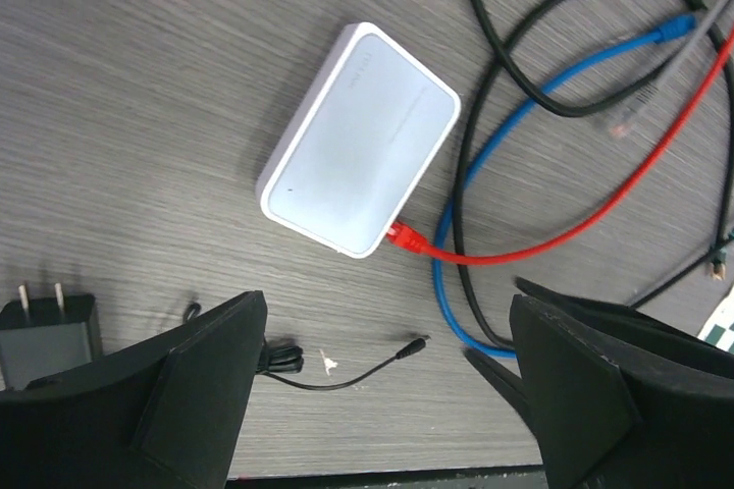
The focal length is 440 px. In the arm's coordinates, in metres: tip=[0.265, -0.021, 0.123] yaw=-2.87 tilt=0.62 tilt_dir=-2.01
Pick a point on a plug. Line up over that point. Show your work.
Plug: pixel (44, 328)
Going straight down, the gripper lands at: (313, 216)
Gap right in the image ≈ -0.122 m
Gap up in the image ≈ -0.032 m
Image right, in the arm's axes = (cos(yaw), sin(yaw)) = (cos(-2.87), sin(-2.87)) = (-0.963, -0.268)
Image up, in the arm's axes = (-sin(yaw), cos(yaw)) = (0.268, -0.963)
Move = gap right · image right + gap up · image up = -0.122 · (-0.963, -0.268) + (-0.032) · (0.268, -0.963) = (0.109, 0.064) m
New position = tip + move = (0.265, -0.021) + (0.109, 0.064) = (0.374, 0.043) m
Length of the move = √(0.109² + 0.064²) = 0.126 m
Lined up already (within 0.02 m)? 0.126 ≥ 0.02, so no
